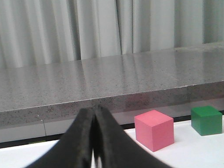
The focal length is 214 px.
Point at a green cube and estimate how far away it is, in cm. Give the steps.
Position in the image: (207, 119)
Edges: (206, 106), (207, 135)
Size in pixels = sqrt((207 - 206)^2 + (135 - 106)^2) = 29 px
Actual size: about 6.9 cm
Depth = focal length * actual size / size in pixels = 214 * 6.9 / 29 = 50.9 cm
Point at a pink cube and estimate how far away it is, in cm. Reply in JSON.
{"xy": [154, 130], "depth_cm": 45.4}
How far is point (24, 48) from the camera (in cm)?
117.8
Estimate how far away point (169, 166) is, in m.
0.066
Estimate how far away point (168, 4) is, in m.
1.150
